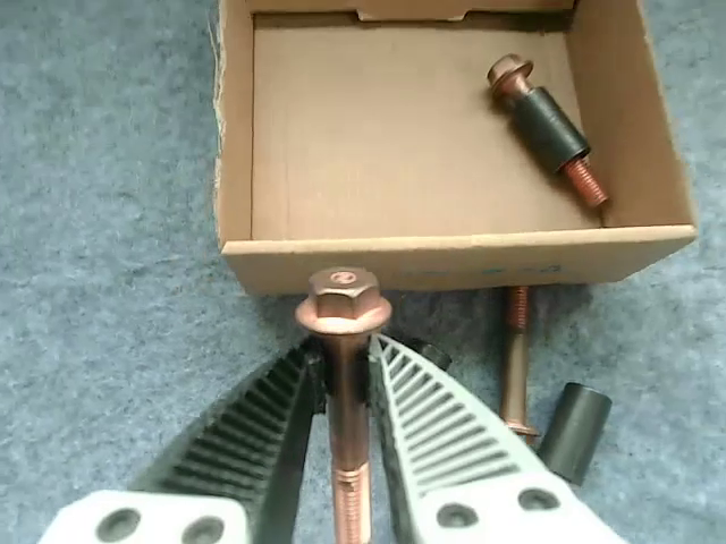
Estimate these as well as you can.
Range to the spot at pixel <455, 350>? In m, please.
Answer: 0.21 meters
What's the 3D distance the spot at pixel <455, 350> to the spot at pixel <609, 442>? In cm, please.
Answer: 7 centimeters
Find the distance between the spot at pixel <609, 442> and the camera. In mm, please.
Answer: 203 millimeters
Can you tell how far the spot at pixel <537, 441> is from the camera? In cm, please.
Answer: 20 centimeters
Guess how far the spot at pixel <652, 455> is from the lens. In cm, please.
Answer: 20 centimeters
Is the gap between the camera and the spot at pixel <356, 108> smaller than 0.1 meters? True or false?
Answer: false
